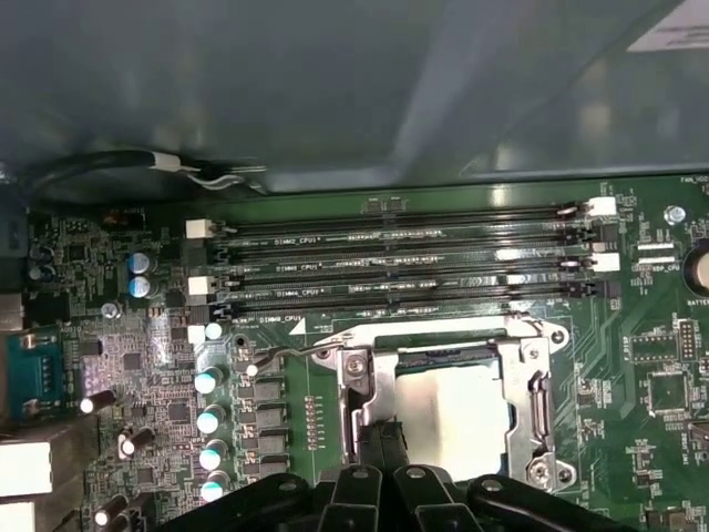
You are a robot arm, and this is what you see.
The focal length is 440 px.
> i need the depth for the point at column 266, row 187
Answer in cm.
17.4 centimeters.
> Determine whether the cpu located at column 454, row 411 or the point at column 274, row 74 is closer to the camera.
The point at column 274, row 74.
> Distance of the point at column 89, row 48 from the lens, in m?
0.070 meters.
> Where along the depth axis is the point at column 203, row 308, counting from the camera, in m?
0.156 meters.
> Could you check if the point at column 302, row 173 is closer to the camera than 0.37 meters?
Yes.
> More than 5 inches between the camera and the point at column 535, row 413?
Yes.
